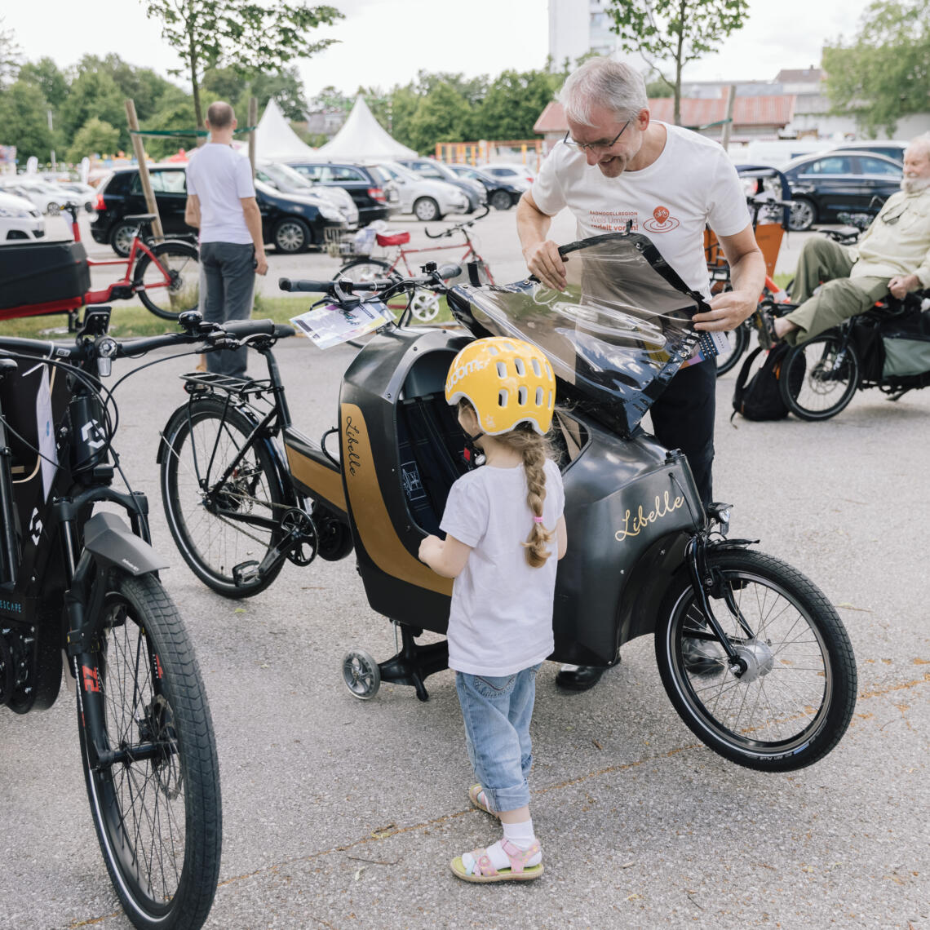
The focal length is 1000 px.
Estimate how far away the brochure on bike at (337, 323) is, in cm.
322.9
